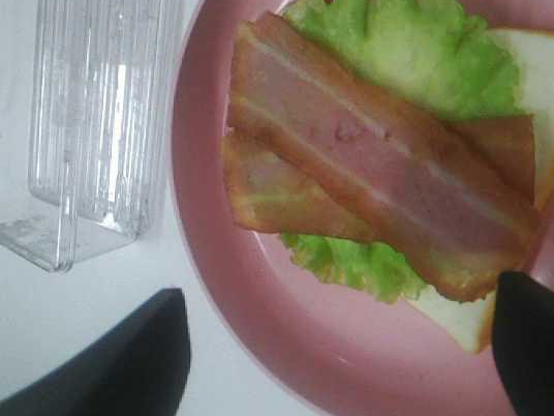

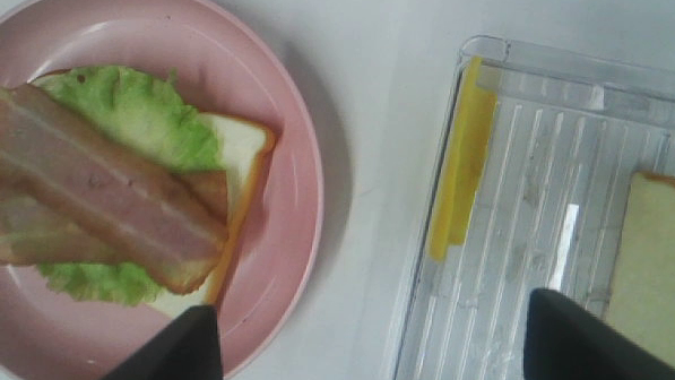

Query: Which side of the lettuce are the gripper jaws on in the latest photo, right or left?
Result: right
